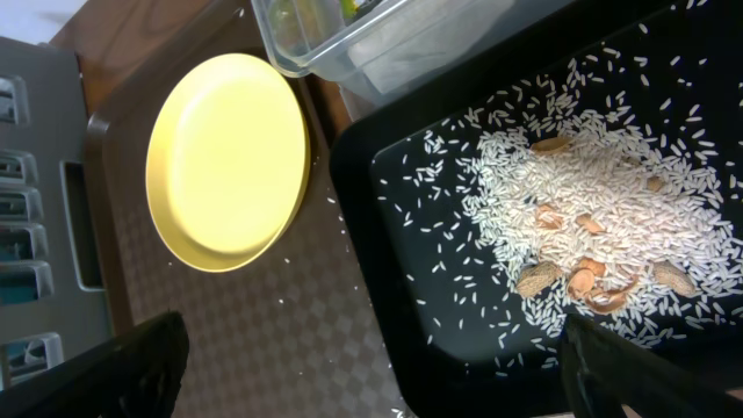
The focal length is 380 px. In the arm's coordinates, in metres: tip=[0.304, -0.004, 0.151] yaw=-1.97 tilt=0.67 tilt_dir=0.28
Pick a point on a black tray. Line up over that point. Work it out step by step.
Black tray: at (453, 387)
Where the gripper would land: (481, 282)
Gap right in the picture ≈ -0.019 m
Gap up in the picture ≈ -0.066 m
Picture right, in the arm's axes = (cos(yaw), sin(yaw)) = (cos(-1.97), sin(-1.97)) = (-0.389, -0.921)
Picture up, in the arm's axes = (-sin(yaw), cos(yaw)) = (0.921, -0.389)
Move = gap right × picture right + gap up × picture up = -0.019 × (-0.389, -0.921) + (-0.066) × (0.921, -0.389) = (-0.053, 0.043) m
New position = tip + move = (0.304, -0.004) + (-0.053, 0.043) = (0.251, 0.039) m
Distance to move = √((-0.053)² + 0.043²) = 0.068 m
Lined up to begin with (within 0.02 m)? 0.068 ≥ 0.02, so no
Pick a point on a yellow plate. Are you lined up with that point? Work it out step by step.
Yellow plate: at (228, 155)
Where the gripper would land: (481, 282)
Gap right in the picture ≈ -0.215 m
Gap up in the picture ≈ 0.098 m
Picture right, in the arm's axes = (cos(yaw), sin(yaw)) = (cos(-1.97), sin(-1.97)) = (-0.389, -0.921)
Picture up, in the arm's axes = (-sin(yaw), cos(yaw)) = (0.921, -0.389)
Move = gap right × picture right + gap up × picture up = -0.215 × (-0.389, -0.921) + 0.098 × (0.921, -0.389) = (0.174, 0.160) m
New position = tip + move = (0.304, -0.004) + (0.174, 0.160) = (0.478, 0.156) m
Distance to move = √(0.174² + 0.160²) = 0.236 m
Lined up (within 0.02 m)? 0.236 ≥ 0.02, so no
